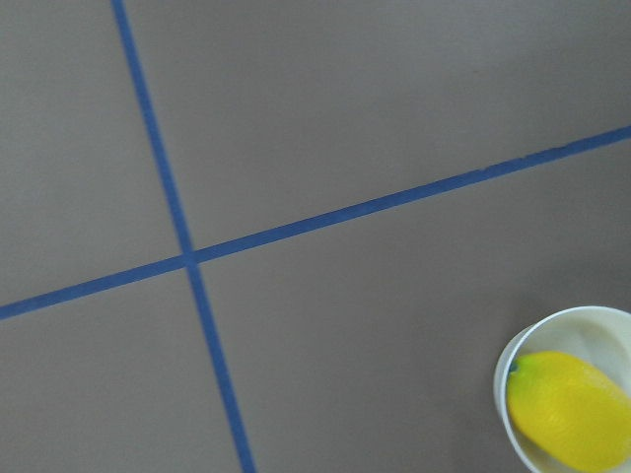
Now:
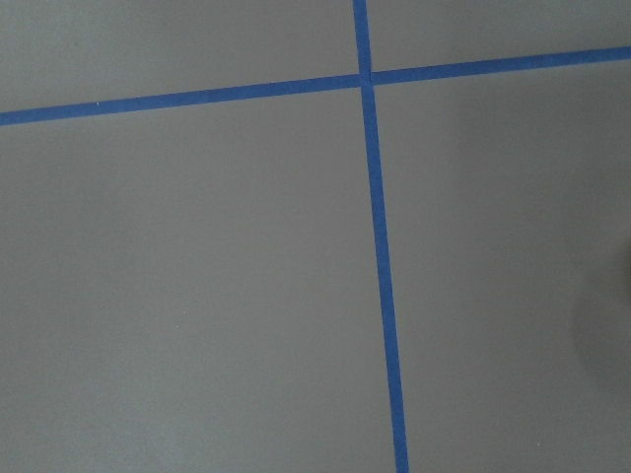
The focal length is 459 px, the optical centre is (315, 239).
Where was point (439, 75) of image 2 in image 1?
[259, 242]
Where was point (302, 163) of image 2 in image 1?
[137, 353]
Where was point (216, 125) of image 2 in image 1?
[46, 331]
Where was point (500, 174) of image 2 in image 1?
[338, 328]
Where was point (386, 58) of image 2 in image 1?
[205, 236]
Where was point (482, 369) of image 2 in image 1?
out of view
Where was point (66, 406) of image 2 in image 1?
out of view
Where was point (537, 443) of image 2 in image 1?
out of view
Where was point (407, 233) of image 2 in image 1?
[256, 407]
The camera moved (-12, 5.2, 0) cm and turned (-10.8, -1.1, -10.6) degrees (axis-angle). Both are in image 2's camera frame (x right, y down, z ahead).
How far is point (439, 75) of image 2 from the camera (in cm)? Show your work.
In image 1: (259, 242)
Lens distortion: small
Without the rotation = (259, 242) rotated by (10.8, 1.1, 10.6) degrees = (275, 145)
Shift in x = 275 - 439 = -164 px
Pixels from centre = 275 - 315 = -40 px
Depth = (focal length * move right - pixels from centre * move ahead) / shift = (459 * (-12) - (-40) * 0) / (-164) = (-5508 - 0) / (-164) = -5508 / (-164) = 33.6 cm
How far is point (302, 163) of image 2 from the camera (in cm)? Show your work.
In image 1: (137, 353)
Lens distortion: small
Without the rotation = (137, 353) rotated by (10.8, 1.1, 10.6) degrees = (141, 232)
Shift in x = 141 - 302 = -161 px
Pixels from centre = 141 - 315 = -174 px
Depth = (focal length * move right - pixels from centre * move ahead) / shift = (459 * (-12) - (-174) * 0) / (-161) = (-5508 - 0) / (-161) = -5508 / (-161) = 34.2 cm
